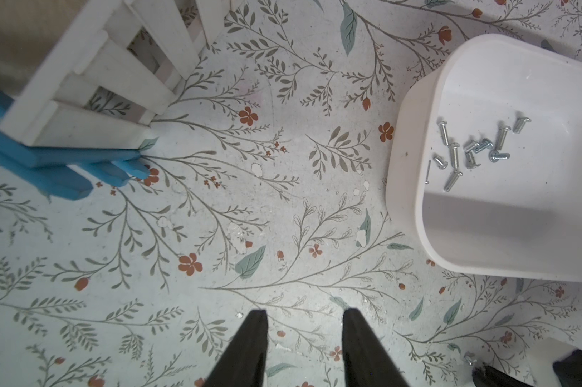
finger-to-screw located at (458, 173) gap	0.216 m.
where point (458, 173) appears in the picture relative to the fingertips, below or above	Above.
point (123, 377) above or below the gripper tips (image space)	Below.
